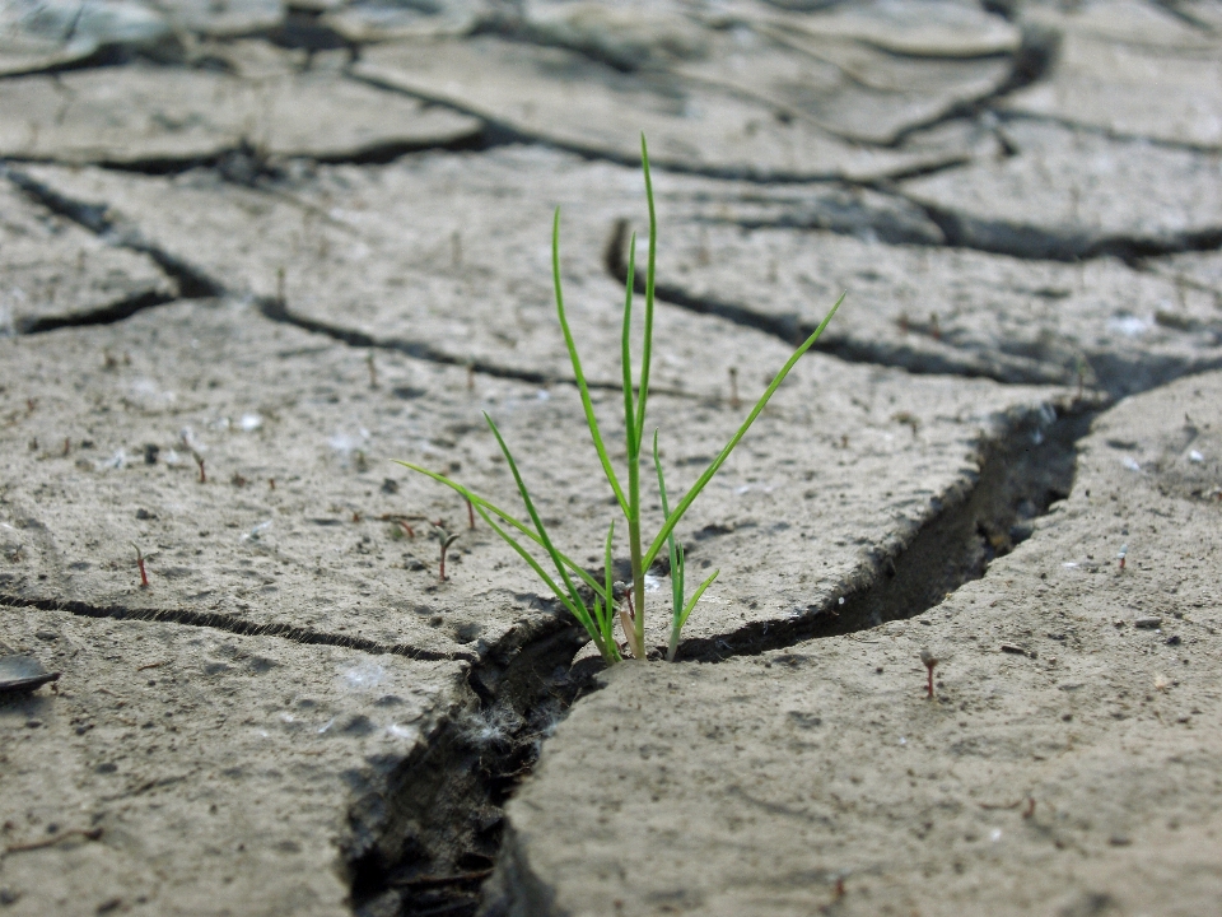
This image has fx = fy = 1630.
The distance of the green grass blade @ 651,273 from the spot at pixel 688,482 is about 10.3 cm.
The camera's distance to the green grass blade @ 651,273 comes out to 31.8 cm.
Judging by eye, the spot at pixel 998,406 is 44.5 cm from the camera.
The nearer to the camera, of the spot at pixel 1091,596 and the spot at pixel 688,482, is the spot at pixel 1091,596.
Relative to the camera, the spot at pixel 1064,702 sits at a depth of 32.2 cm.
Going straight from the spot at pixel 998,406 to the spot at pixel 1091,596 covers 9.8 cm.
